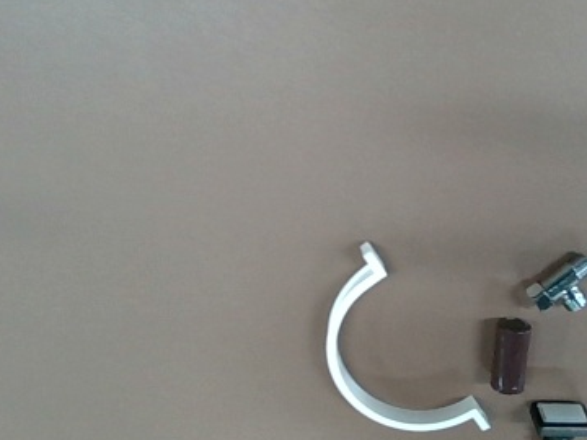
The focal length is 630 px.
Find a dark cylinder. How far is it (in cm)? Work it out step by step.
Position in the image: (512, 330)
Opposite edges: (506, 393), (514, 317)
Size in the image = sqrt((514 - 506)^2 + (393 - 317)^2) = 76 px
True size: about 6.6 cm
Distance = focal length * true size / size in the image = 630 * 6.6 / 76 = 54.7 cm
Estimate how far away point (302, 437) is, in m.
0.58
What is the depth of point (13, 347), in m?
0.54
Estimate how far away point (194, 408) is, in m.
0.57
